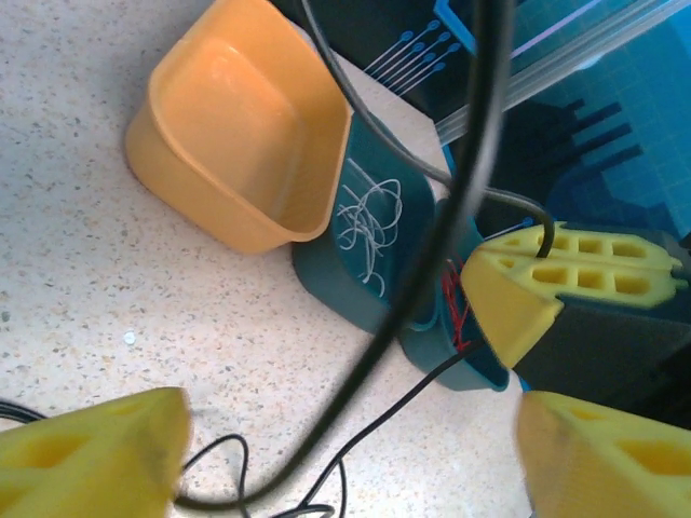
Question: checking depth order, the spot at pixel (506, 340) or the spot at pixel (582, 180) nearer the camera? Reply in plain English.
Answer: Closer: the spot at pixel (506, 340)

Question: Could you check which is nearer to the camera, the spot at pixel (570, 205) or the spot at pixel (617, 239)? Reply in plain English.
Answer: It looks like the spot at pixel (617, 239) is nearer.

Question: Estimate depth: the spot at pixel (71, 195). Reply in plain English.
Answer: Looks like 26.3 centimetres.

